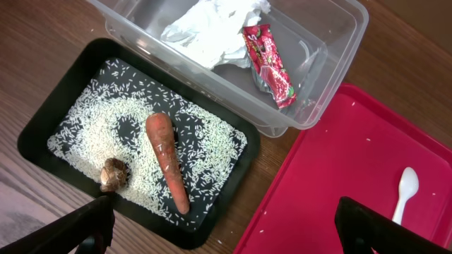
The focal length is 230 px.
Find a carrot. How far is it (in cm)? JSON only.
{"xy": [159, 127], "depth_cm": 30.5}
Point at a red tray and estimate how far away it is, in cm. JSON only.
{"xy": [350, 156], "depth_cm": 37.1}
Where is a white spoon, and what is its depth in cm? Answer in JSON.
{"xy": [408, 185], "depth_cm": 37.1}
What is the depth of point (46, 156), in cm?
31.3
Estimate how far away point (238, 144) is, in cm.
35.2
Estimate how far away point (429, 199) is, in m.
0.38
